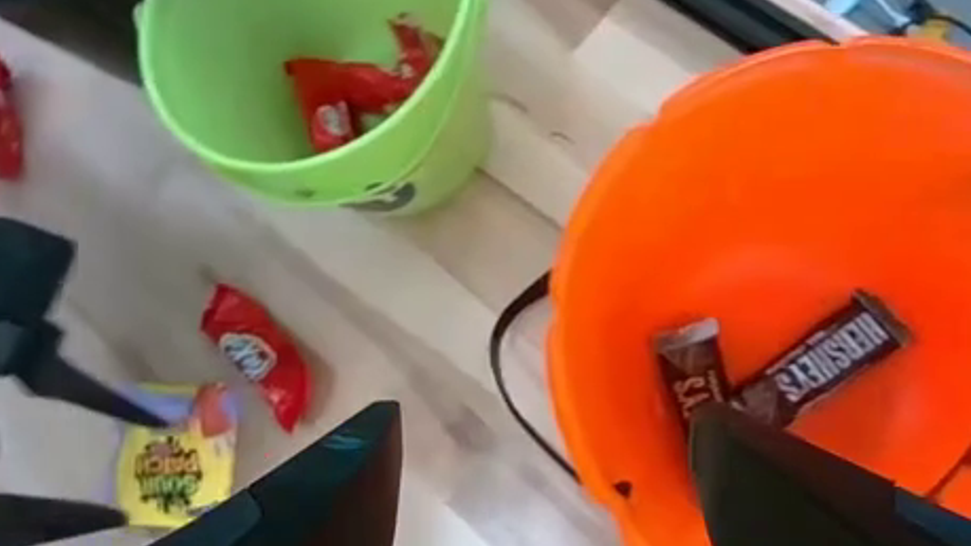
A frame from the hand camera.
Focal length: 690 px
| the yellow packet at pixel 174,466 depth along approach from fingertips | 22.7 centimetres |
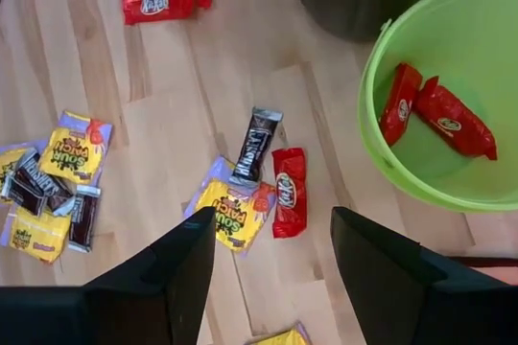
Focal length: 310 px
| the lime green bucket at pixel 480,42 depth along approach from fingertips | 16.9 centimetres |
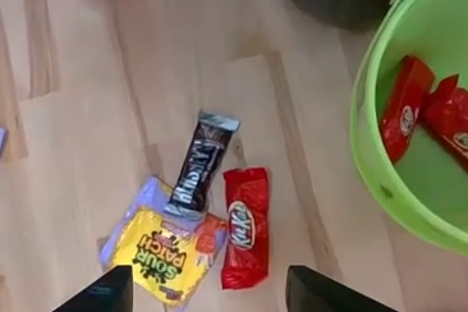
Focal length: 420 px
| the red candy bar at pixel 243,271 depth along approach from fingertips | 17.4 centimetres |
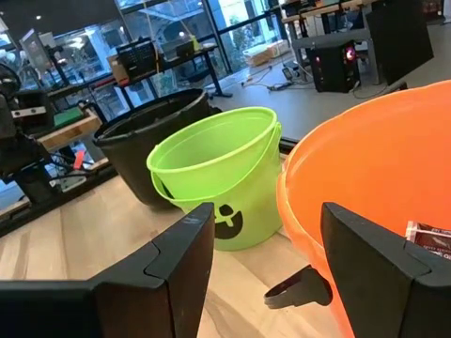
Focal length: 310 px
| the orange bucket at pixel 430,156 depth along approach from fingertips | 11.8 centimetres |
